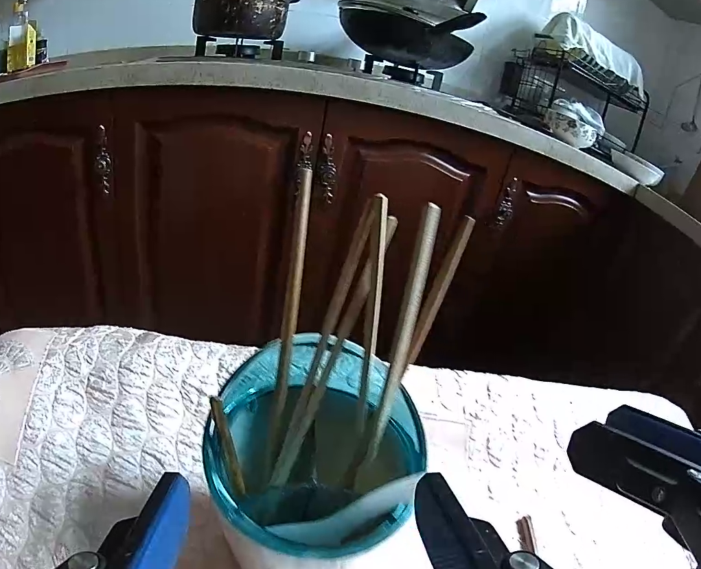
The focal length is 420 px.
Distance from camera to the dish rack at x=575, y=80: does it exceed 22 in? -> yes
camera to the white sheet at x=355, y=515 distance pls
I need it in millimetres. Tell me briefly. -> Along the camera's viewing axis, the white sheet at x=355, y=515 is 192 mm out.
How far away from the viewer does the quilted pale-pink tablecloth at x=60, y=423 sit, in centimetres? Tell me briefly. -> The quilted pale-pink tablecloth at x=60, y=423 appears at a camera distance of 26.7 cm.
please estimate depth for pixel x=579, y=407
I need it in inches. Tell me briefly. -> Pixel x=579, y=407 appears at a camera distance of 15.9 in.
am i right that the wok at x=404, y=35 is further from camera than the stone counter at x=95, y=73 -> yes
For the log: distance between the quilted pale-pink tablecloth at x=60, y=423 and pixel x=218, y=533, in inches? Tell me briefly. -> The quilted pale-pink tablecloth at x=60, y=423 and pixel x=218, y=533 are 6.2 in apart.
